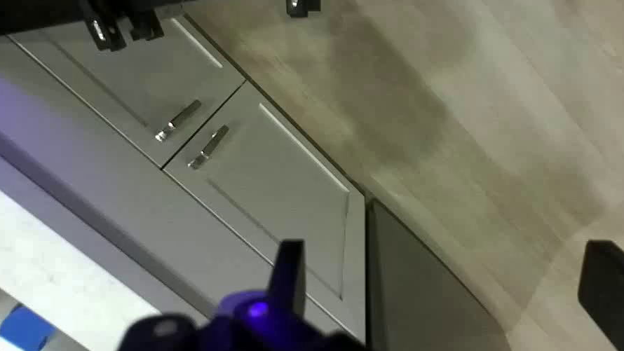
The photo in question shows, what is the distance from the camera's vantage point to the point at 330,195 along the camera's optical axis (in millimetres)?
1268

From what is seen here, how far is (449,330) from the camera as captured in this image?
46.78 inches

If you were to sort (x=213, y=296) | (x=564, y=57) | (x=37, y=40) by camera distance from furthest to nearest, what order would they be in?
(x=564, y=57), (x=37, y=40), (x=213, y=296)

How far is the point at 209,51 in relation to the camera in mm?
1309

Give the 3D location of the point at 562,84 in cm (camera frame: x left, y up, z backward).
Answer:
(-66.9, 24.4, -134.9)

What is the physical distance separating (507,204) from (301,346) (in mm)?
1532

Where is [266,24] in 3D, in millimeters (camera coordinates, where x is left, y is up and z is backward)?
(114, 388, -1354)

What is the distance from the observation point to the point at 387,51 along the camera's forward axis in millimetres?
1355

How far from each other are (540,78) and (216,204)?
3.198 ft

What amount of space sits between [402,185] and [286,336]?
143.0cm

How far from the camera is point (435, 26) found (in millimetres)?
1319

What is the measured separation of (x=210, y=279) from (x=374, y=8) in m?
0.904

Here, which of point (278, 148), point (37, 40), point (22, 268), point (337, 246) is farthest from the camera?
point (278, 148)

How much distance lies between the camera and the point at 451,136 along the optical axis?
1435 mm

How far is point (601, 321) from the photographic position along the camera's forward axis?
14.0 cm

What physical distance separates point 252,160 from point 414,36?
0.580m

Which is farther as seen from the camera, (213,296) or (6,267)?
(213,296)

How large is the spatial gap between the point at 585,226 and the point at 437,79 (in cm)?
66.0

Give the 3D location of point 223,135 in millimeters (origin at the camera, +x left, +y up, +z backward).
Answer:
(164, 74, -978)

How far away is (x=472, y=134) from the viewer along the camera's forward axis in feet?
4.684

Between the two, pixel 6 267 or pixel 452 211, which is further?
pixel 452 211

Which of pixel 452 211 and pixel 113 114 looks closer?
pixel 113 114

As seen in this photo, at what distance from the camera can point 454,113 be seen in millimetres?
1408
